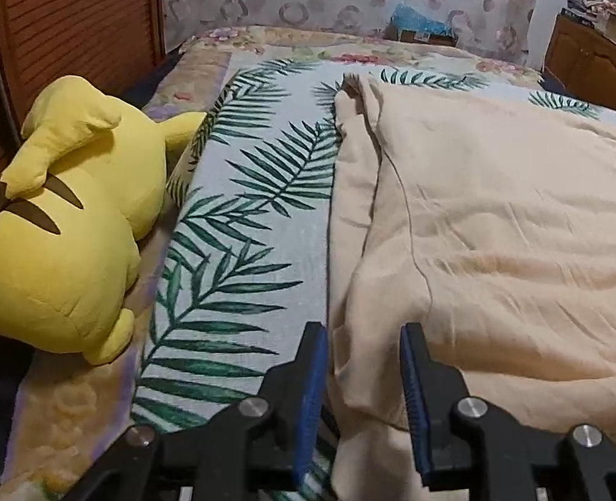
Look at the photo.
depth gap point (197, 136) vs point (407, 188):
248 mm
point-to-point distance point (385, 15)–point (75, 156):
1954 mm
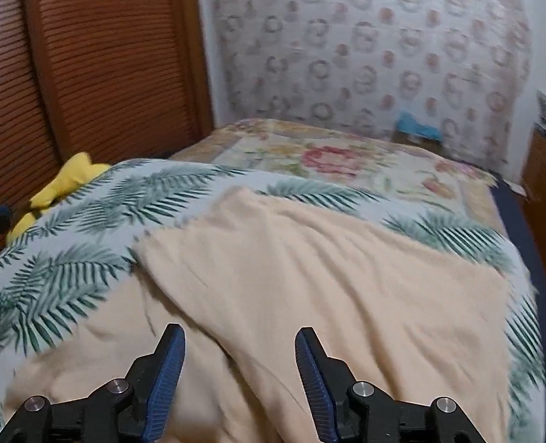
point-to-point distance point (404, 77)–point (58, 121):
1954 mm
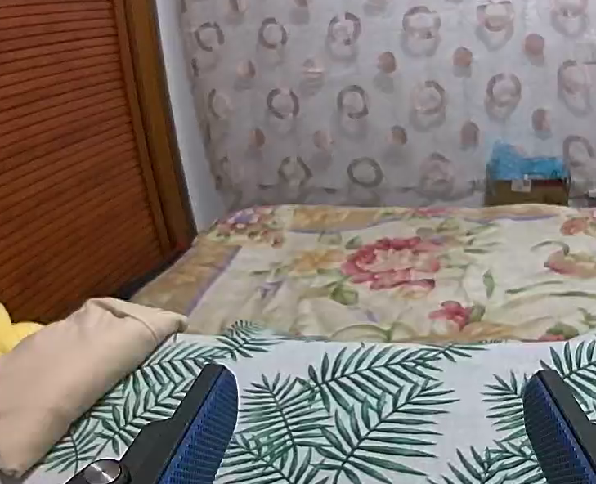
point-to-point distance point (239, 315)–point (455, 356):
744 mm
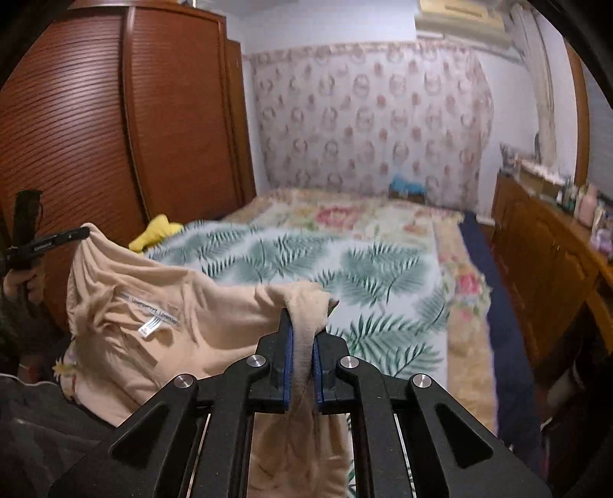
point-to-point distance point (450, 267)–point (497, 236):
1371 mm
